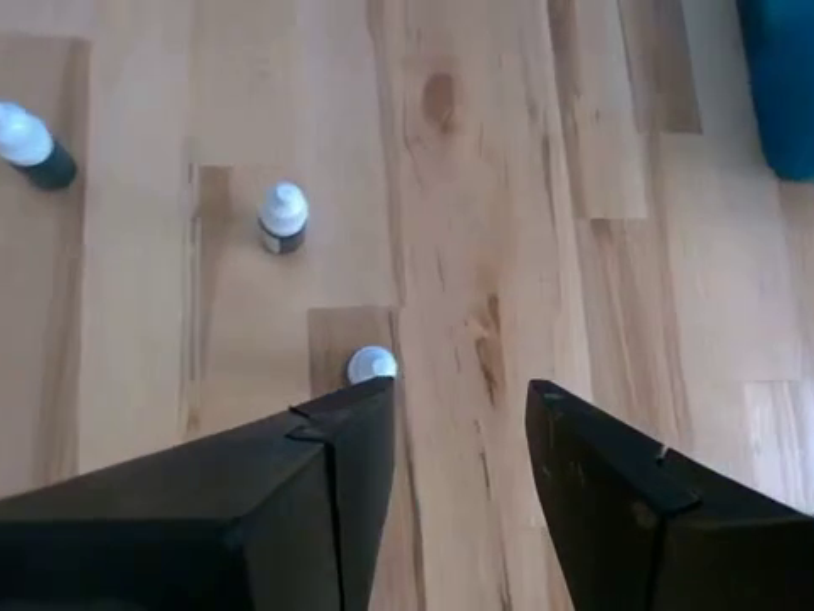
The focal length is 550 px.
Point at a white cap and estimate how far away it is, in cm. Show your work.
Location: (16, 129)
Edges: (0, 154), (27, 113)
Size in the image = √((27 − 0)² + (154 − 113)²) = 49 px
Actual size ≈ 1.7 cm
Depth = focal length × actual size ÷ size in the image = 550 × 1.7 ÷ 49 = 19.1 cm
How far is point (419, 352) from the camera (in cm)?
24.6
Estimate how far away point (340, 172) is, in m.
0.252
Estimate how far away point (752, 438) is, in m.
0.277
